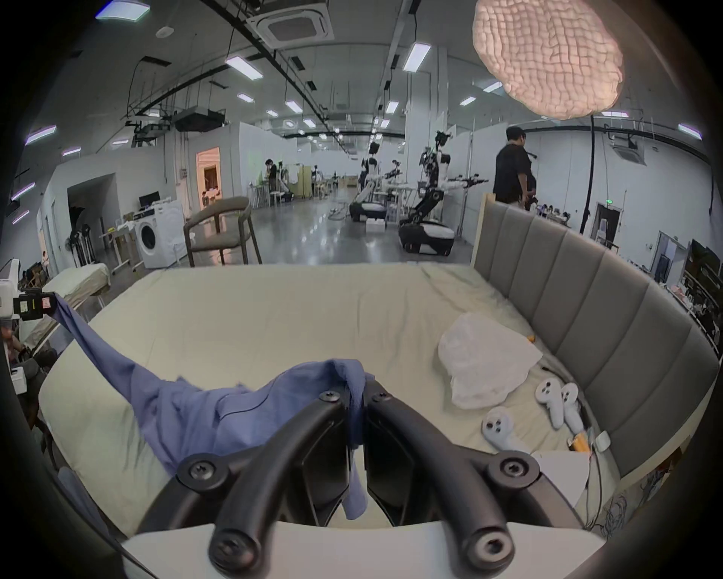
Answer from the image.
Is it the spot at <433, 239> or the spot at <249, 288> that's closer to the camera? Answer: spot at <249, 288>
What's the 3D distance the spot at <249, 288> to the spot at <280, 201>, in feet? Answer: 21.9
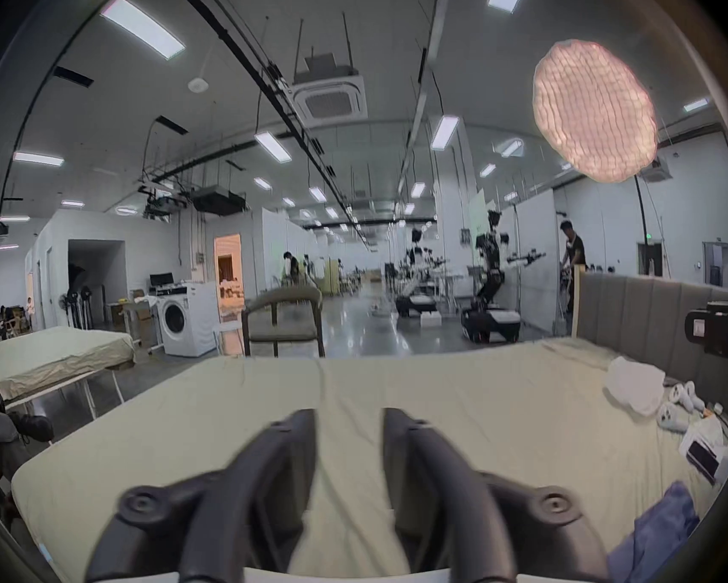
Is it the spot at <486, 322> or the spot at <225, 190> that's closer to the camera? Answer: spot at <486, 322>
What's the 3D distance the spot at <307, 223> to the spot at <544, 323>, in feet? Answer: 25.4
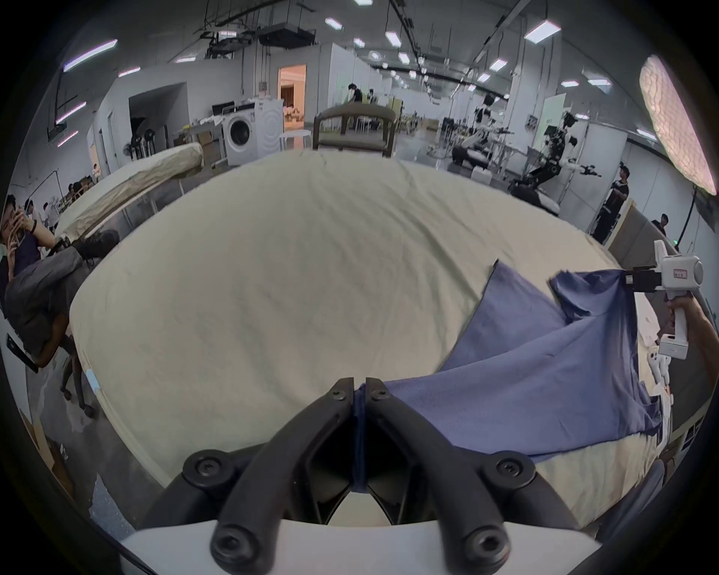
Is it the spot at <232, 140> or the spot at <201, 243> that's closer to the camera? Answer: spot at <201, 243>
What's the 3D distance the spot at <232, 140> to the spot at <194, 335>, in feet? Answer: 9.7
